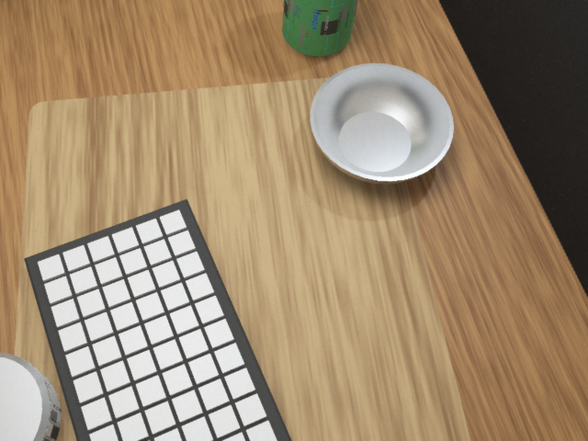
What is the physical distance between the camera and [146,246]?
47.8 centimetres

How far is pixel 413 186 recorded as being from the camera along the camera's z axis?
535 mm

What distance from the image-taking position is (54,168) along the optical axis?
0.52 meters

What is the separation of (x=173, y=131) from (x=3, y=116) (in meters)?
0.15

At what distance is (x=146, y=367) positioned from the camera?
43.7cm

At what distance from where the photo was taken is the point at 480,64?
91.2 centimetres

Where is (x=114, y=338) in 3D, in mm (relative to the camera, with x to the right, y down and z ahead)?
(-125, 82, 445)

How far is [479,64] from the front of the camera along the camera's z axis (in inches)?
36.01

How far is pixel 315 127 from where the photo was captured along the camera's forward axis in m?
0.52

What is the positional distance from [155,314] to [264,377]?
88 mm

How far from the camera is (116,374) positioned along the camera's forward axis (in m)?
0.43

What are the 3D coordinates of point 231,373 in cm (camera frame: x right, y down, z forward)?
(-4.3, 10.5, 44.2)

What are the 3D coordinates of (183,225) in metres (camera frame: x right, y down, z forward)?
(-0.084, 0.004, 0.488)

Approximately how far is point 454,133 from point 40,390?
0.38 meters

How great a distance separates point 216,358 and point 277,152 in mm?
185

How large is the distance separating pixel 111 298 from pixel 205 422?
111mm

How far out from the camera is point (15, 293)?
47.4cm
